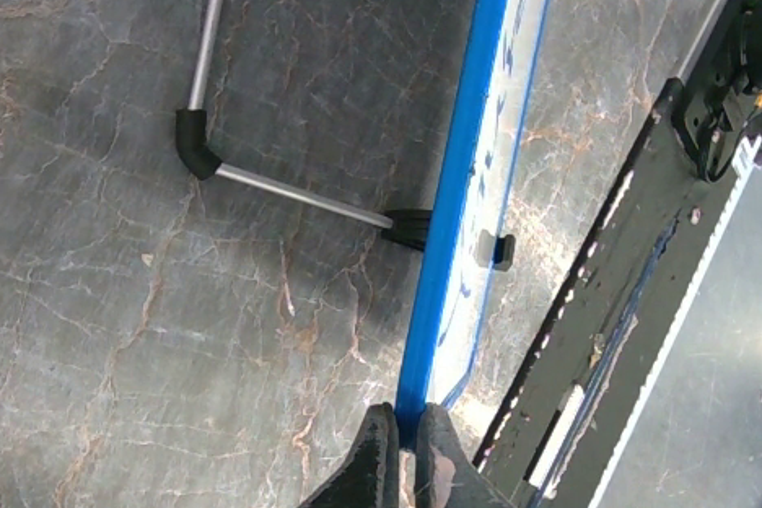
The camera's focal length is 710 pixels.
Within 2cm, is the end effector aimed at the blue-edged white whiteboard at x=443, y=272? No.
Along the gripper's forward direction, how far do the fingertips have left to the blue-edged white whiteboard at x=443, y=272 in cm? 1.2cm.
